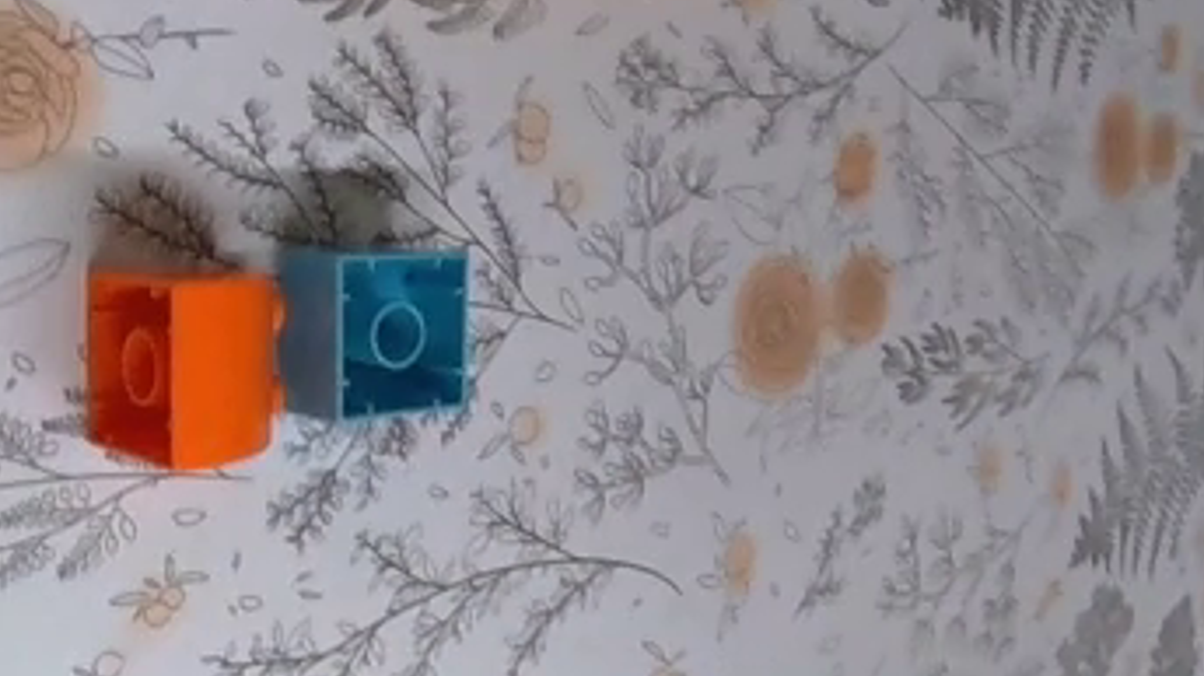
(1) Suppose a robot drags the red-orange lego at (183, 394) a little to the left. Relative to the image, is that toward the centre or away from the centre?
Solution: Away from the centre.
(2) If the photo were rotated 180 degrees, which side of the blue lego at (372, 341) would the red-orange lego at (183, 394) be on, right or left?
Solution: Right.
